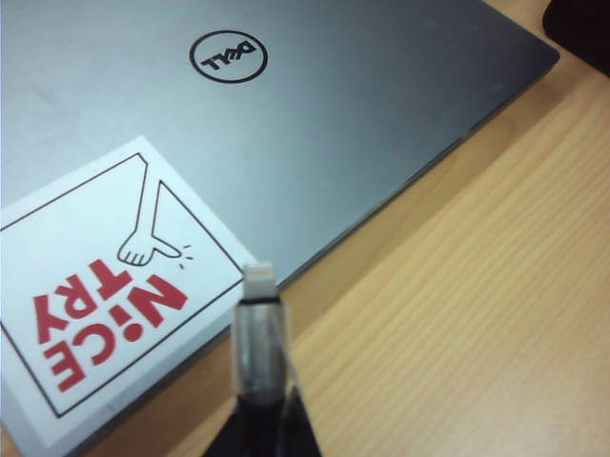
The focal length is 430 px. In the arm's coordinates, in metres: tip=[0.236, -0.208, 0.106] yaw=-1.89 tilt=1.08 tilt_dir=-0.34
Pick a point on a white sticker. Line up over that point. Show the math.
White sticker: at (121, 267)
Spot straight below the gripper: (270, 402)
Offset right in the image ≈ -0.062 m
Offset up in the image ≈ 0.058 m
Image right, in the arm's axes = (cos(yaw), sin(yaw)) = (cos(-1.89), sin(-1.89)) = (-0.314, -0.949)
Image up, in the arm's axes = (-sin(yaw), cos(yaw)) = (0.949, -0.314)
Move = offset right × image right + offset up × image up = -0.062 × (-0.314, -0.949) + 0.058 × (0.949, -0.314) = (0.075, 0.041) m
New position = tip + move = (0.236, -0.208) + (0.075, 0.041) = (0.311, -0.167) m
Length of the move = √(0.075² + 0.041²) = 0.085 m
Lined up already (within 0.02 m)? 0.085 ≥ 0.02, so no
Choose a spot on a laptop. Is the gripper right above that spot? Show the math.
Laptop: at (297, 113)
Spot straight below the gripper: (270, 402)
Offset right in the image ≈ 0.001 m
Offset up in the image ≈ 0.146 m
Image right, in the arm's axes = (cos(yaw), sin(yaw)) = (cos(-1.89), sin(-1.89)) = (-0.314, -0.949)
Image up, in the arm's axes = (-sin(yaw), cos(yaw)) = (0.949, -0.314)
Move = offset right × image right + offset up × image up = 0.001 × (-0.314, -0.949) + 0.146 × (0.949, -0.314) = (0.138, -0.047) m
New position = tip + move = (0.236, -0.208) + (0.138, -0.047) = (0.374, -0.255) m
Length of the move = √(0.138² + (-0.047)²) = 0.146 m
Lined up (within 0.02 m)? 0.146 ≥ 0.02, so no
